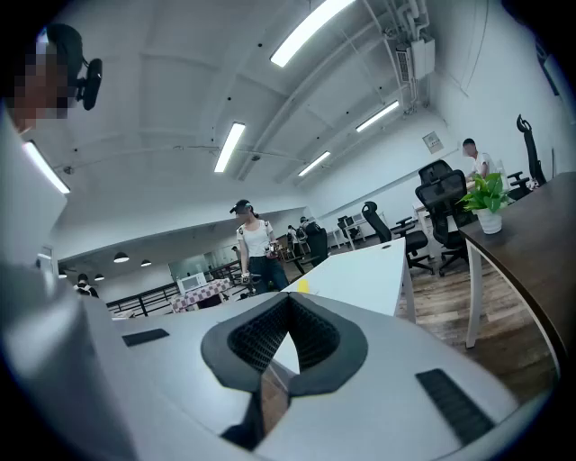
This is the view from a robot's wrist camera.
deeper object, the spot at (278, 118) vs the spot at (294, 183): The spot at (294, 183)
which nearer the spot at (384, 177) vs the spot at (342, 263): The spot at (342, 263)
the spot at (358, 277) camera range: 0.6 m
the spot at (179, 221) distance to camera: 3.0 m
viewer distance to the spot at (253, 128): 2.8 m
